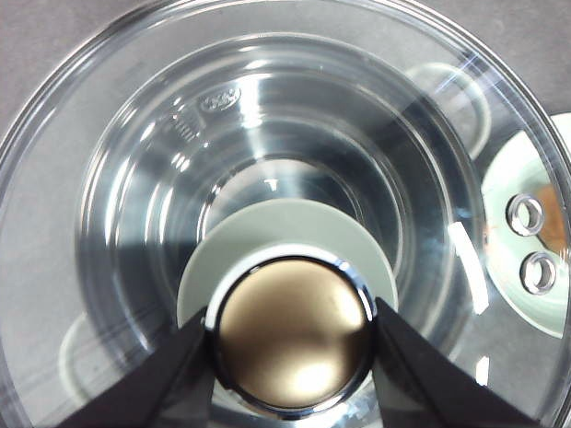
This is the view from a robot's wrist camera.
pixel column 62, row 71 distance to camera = 16 cm
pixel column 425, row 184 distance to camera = 27 cm
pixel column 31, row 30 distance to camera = 40 cm
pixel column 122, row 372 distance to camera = 21 cm
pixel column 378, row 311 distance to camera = 12 cm
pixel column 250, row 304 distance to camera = 11 cm
